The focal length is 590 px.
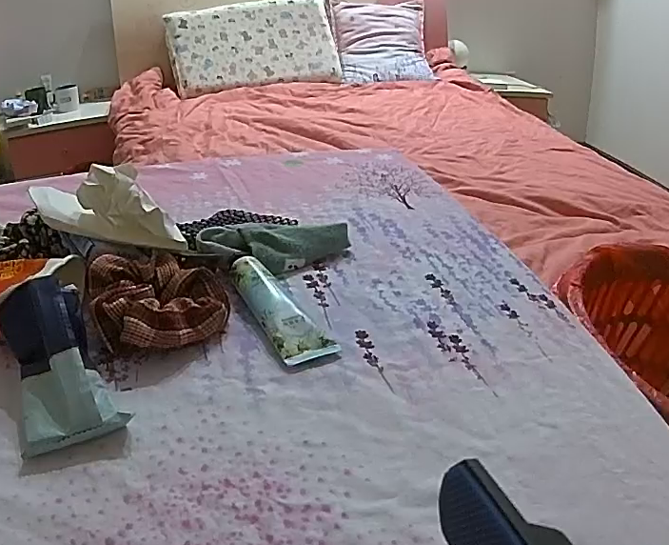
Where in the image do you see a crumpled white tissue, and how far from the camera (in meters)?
[114, 200], 0.373 meters

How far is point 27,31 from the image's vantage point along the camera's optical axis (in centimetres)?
199.4

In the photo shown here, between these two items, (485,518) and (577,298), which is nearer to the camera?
(485,518)

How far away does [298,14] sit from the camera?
2.167m

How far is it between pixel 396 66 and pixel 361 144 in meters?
0.852

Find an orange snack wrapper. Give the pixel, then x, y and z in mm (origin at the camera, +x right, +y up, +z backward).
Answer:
(1,300), at (-188, -14, -293)

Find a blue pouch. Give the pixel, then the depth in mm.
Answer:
[57, 372], 262 mm

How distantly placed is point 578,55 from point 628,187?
1.835m

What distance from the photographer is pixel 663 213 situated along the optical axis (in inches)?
49.41

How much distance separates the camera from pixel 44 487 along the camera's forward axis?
232 millimetres

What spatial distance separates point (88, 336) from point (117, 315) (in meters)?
0.036

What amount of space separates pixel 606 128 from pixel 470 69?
0.905 meters

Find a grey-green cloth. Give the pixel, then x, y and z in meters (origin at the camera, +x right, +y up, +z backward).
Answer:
(281,243), at (-0.038, 0.021, -0.421)

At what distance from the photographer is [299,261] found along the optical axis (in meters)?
0.427

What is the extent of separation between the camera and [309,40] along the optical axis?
2179mm

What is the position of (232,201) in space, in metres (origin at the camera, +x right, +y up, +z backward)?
(-0.095, 0.067, -0.544)

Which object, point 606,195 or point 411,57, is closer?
point 606,195

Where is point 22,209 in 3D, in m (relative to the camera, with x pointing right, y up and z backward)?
(-0.313, 0.069, -0.531)

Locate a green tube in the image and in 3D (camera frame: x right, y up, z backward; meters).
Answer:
(281, 310), at (-0.032, -0.023, -0.355)

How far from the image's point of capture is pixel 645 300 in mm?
530

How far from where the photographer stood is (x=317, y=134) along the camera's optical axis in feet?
5.405

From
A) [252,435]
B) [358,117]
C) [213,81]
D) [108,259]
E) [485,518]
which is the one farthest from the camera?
[213,81]

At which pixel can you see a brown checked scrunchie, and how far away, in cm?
(157,310), 32.1 cm
